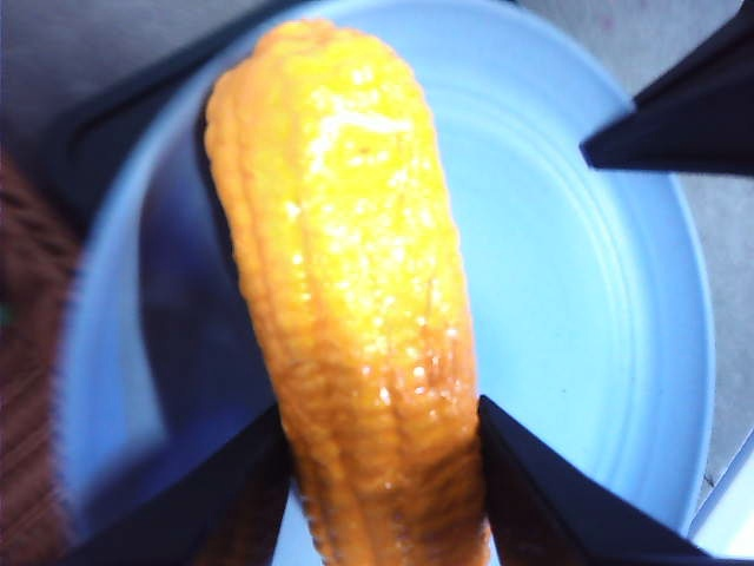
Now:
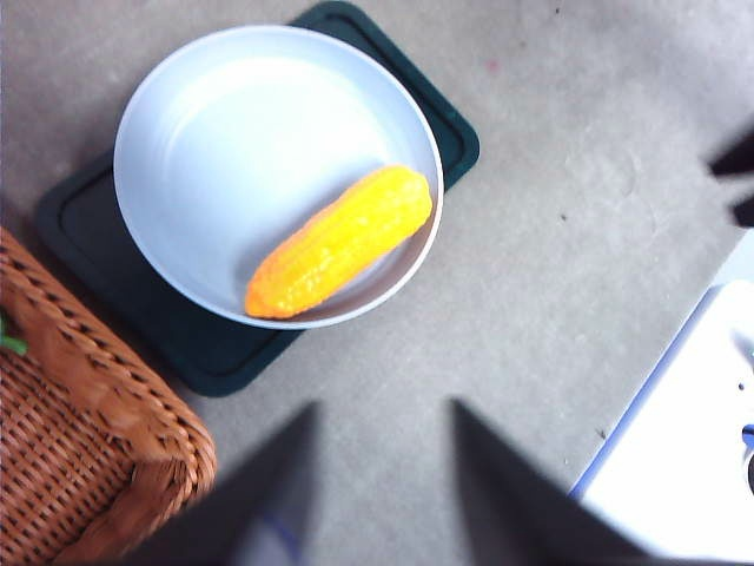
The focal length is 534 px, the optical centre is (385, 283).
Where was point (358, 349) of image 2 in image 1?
hidden
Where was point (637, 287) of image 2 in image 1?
out of view
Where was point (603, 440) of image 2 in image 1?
[712, 487]
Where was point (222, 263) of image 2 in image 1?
hidden
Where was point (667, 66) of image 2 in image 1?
out of view
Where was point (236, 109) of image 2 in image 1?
hidden
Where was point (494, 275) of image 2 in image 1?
hidden
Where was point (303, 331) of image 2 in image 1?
hidden
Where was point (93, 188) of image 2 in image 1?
[121, 116]
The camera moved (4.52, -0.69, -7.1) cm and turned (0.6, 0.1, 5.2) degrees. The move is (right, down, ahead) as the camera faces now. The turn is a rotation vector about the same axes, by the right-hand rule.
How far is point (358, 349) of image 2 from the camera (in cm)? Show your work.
Same point in image 1: hidden, so can't triangulate
Depth ≈ 35.5 cm
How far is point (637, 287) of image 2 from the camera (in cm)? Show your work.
Same point in image 1: out of view, so can't triangulate
Depth ≈ 42.4 cm
